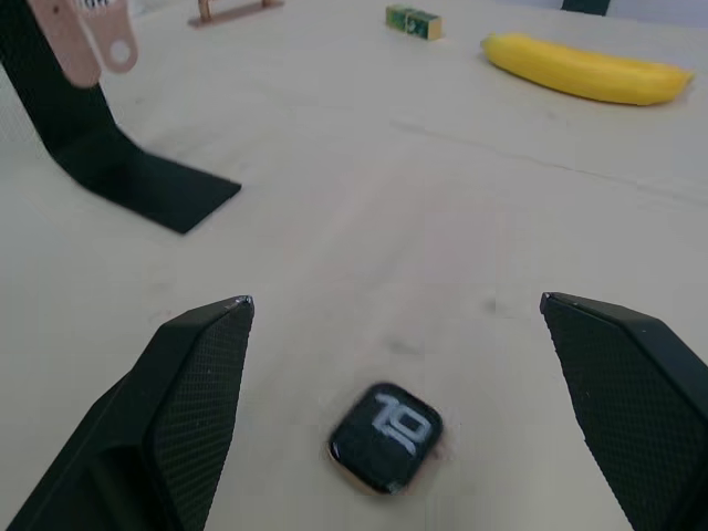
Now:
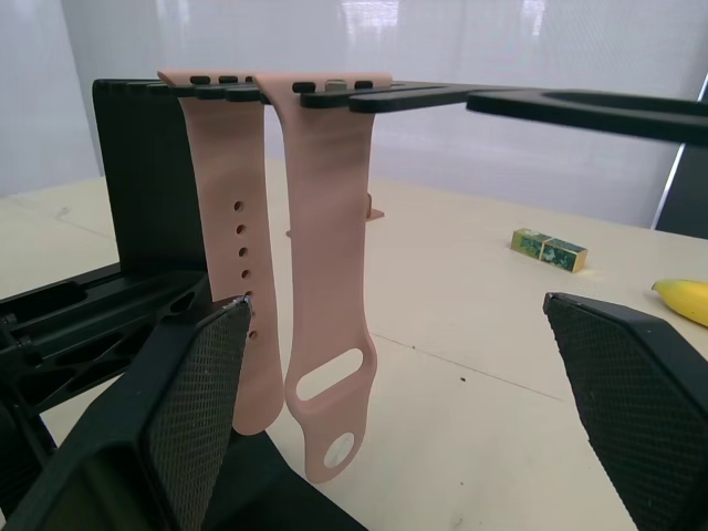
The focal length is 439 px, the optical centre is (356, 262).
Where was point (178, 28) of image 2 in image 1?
out of view
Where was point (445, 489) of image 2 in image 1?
[240, 153]
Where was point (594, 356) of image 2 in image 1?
on the gripper
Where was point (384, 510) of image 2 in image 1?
[195, 162]
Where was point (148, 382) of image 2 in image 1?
on the gripper
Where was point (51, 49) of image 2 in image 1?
out of view
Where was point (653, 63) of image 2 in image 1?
out of view
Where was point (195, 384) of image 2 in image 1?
on the gripper
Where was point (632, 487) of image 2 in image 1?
on the gripper
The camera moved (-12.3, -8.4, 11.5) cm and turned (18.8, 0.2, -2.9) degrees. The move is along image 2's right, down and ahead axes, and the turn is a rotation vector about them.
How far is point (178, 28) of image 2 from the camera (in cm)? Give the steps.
Match in image 1: out of view, so can't triangulate
Depth by eye ≈ 96.3 cm
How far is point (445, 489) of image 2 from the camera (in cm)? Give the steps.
Match in image 1: (240, 153)
Lens distortion: small
Corrected for the turn = (240, 153) rotated by (-18.8, -0.2, 2.9) degrees = (244, 294)
Disparity in x = 244 − 445 = -201 px
Pixels from centre = 244 − 356 = -112 px
Depth = (focal length × move right − pixels from centre × move ahead) ÷ disparity = (439 × (-12.3) − (-112) × 11.5) ÷ (-201) = (-5399.7 − (-1288)) ÷ (-201) = -4111.7 ÷ (-201) = 20.5 cm
